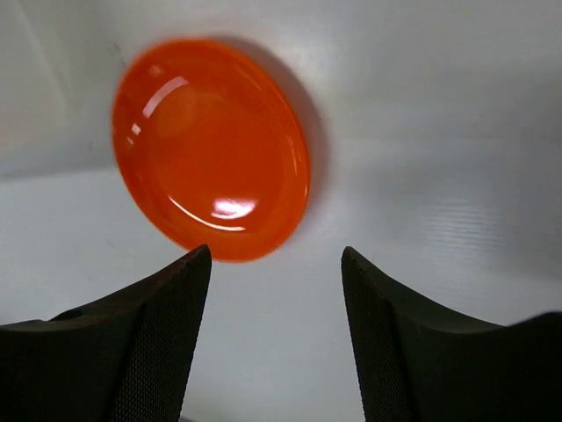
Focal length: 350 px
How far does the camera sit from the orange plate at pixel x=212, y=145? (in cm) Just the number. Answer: 23.5
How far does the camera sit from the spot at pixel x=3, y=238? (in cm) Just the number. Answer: 40.9
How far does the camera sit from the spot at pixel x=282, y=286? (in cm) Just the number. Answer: 27.4
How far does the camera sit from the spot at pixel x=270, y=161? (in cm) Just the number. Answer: 22.0
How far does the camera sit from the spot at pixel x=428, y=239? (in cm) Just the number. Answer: 21.3
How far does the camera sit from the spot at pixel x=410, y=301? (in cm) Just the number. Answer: 8.6
